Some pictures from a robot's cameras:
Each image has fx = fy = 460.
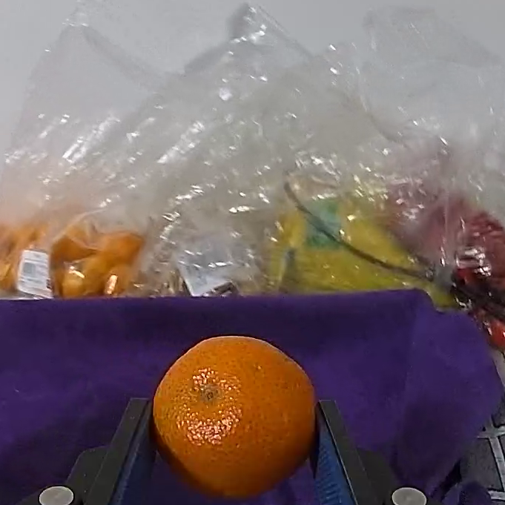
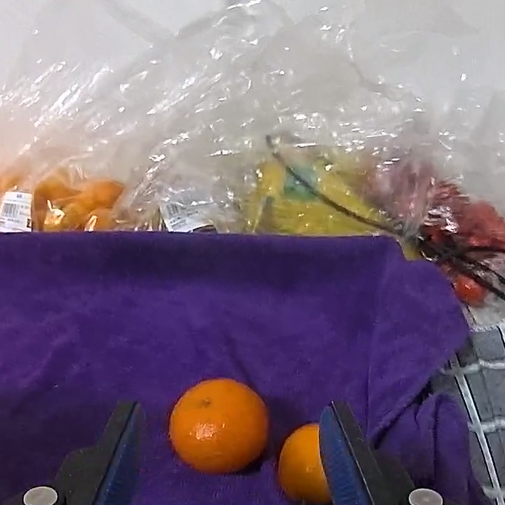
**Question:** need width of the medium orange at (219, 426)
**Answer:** Best guess: 4.3 cm.

